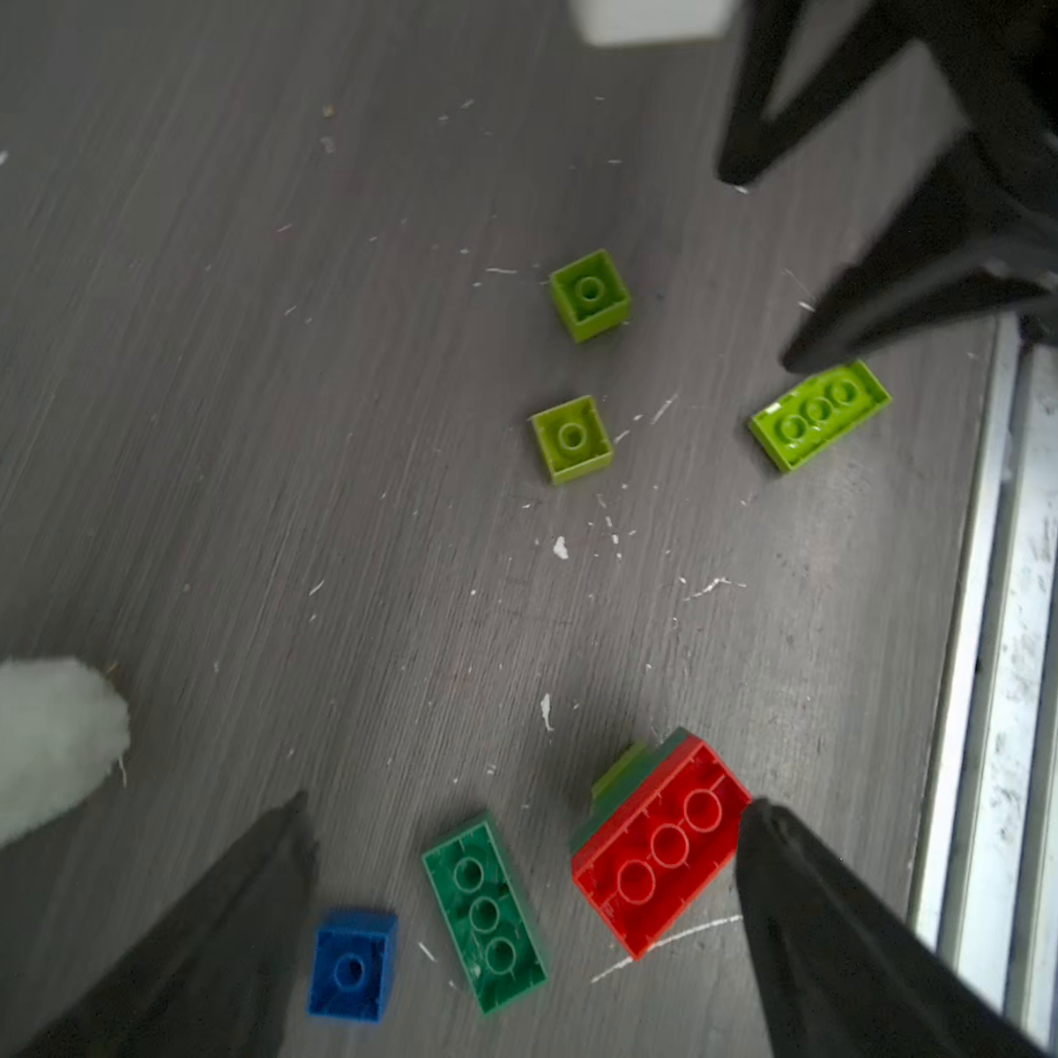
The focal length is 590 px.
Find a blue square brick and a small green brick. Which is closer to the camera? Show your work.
Blue square brick: pixel (360, 935), depth: about 25.7 cm
Small green brick: pixel (836, 398), depth: about 30.3 cm
Comparison: 25.7 < 30.3
Closer to the camera: blue square brick
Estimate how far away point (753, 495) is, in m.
0.306
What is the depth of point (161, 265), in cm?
35.4
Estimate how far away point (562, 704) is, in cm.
28.9
